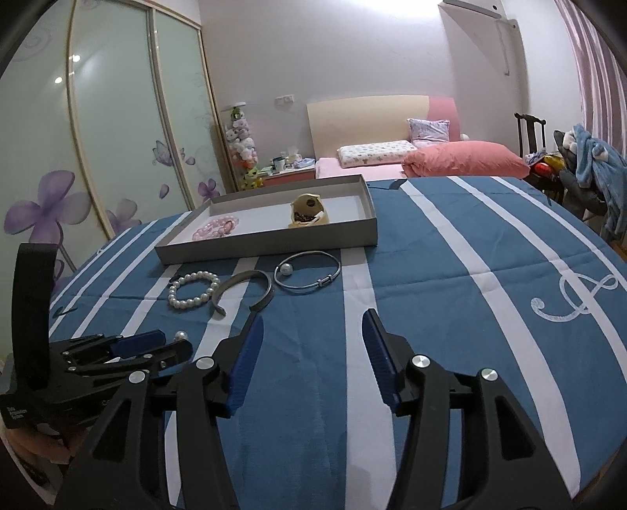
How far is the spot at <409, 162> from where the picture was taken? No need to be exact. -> about 1.3 metres
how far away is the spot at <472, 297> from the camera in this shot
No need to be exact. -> about 0.2 metres
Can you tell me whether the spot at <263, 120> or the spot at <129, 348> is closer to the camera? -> the spot at <129, 348>
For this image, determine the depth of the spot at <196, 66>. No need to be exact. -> about 1.5 metres
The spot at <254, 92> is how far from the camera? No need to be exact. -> about 1.9 metres
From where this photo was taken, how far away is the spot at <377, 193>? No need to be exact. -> about 0.4 metres
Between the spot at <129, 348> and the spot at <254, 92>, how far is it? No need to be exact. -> about 2.4 metres
